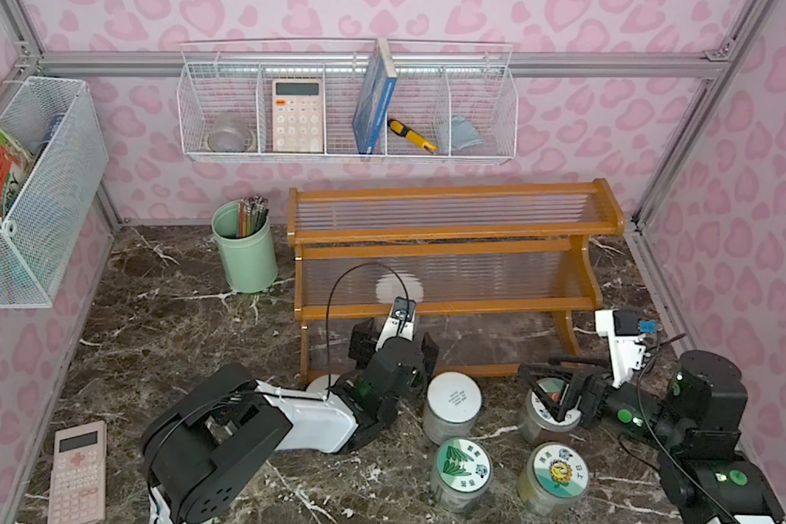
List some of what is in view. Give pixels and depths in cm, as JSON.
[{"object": "tall white tin jar", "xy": [454, 400], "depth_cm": 85.0}, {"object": "yellow utility knife", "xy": [393, 124], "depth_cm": 100.1}, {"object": "clear tape roll", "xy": [226, 138], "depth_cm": 97.9}, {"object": "mint green pencil cup", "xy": [250, 262], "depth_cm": 107.6}, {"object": "blue book", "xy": [375, 104], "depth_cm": 89.7}, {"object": "pink calculator in basket", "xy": [298, 104], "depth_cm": 95.6}]
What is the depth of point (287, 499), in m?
0.85
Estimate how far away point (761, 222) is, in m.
0.93
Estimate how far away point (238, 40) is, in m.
0.96
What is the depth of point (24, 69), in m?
0.92
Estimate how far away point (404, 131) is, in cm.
97.4
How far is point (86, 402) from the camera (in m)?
0.96
